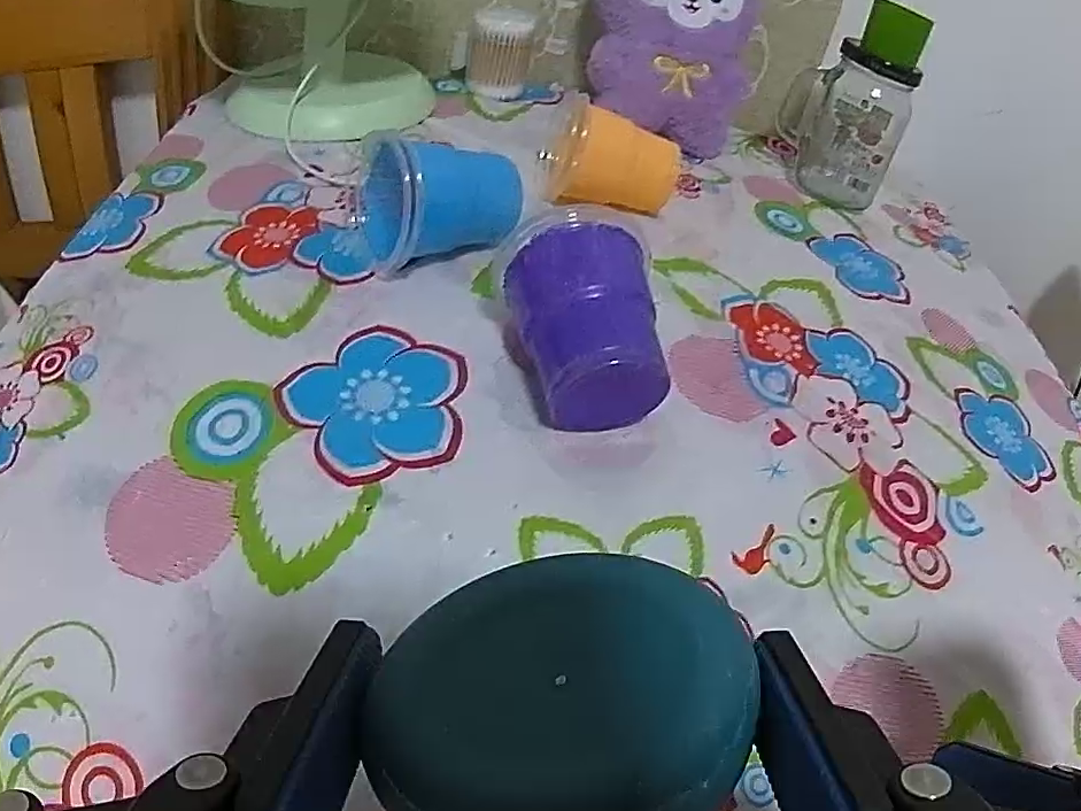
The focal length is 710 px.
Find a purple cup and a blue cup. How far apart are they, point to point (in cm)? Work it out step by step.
Purple cup: at (572, 273), depth: about 29.5 cm
Blue cup: at (425, 197), depth: about 33.3 cm
Difference in the image plane: about 8.9 cm
Depth difference = 33.3 - 29.5 = 3.8 cm
Total distance = sqrt(difference in the image plane^2 + depth difference^2) = sqrt(8.9^2 + 3.8^2) = 9.7 cm
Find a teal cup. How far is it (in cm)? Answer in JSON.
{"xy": [560, 725], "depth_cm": 9.2}
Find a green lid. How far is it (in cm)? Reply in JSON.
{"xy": [897, 30], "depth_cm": 43.8}
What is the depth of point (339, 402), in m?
0.304
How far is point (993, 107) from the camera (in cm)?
60.8
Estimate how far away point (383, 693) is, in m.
0.099
